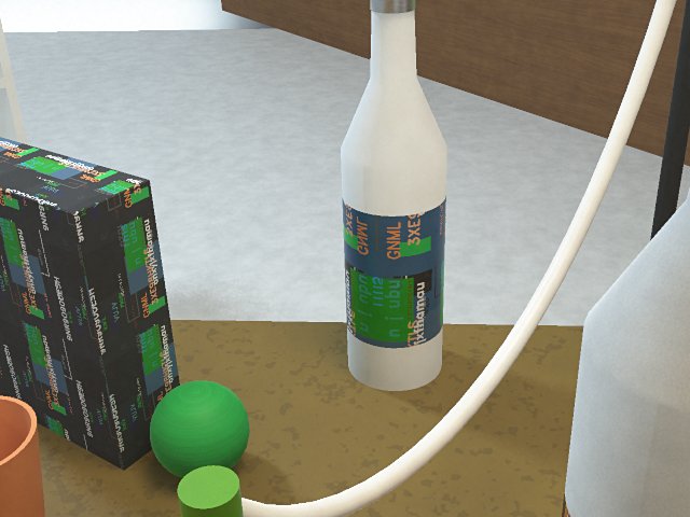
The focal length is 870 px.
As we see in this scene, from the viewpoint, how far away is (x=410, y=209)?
0.603 m

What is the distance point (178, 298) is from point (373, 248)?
1706 mm

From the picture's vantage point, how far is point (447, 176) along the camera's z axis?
293.0cm

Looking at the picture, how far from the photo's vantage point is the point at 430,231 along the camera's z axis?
24.39 inches

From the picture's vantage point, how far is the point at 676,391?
0.912 ft

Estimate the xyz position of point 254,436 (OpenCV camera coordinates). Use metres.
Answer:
(-0.065, 0.130, 0.631)

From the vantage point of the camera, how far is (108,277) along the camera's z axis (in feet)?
1.788

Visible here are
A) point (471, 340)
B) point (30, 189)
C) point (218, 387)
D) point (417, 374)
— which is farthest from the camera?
point (471, 340)

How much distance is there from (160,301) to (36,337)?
0.301 ft

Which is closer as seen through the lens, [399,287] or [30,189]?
[30,189]

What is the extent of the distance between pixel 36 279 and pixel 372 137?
24.1cm

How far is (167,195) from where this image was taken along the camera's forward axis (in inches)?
112.56

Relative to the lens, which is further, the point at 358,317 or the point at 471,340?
the point at 471,340

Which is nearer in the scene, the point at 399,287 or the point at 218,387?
the point at 218,387

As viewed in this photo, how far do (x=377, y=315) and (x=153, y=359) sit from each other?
165mm

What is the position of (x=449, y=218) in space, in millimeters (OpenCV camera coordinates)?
(316, -123, 2639)

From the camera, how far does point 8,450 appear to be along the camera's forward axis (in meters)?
0.537

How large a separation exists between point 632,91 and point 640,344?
0.793 ft

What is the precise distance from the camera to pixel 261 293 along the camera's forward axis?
2271mm

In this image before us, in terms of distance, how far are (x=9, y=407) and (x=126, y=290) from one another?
100mm

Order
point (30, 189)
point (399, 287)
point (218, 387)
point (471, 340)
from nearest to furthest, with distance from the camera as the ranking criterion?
point (30, 189)
point (218, 387)
point (399, 287)
point (471, 340)

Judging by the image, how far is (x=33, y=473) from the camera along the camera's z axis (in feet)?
1.640

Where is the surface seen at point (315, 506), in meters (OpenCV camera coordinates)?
(-0.012, 0.101, 0.354)
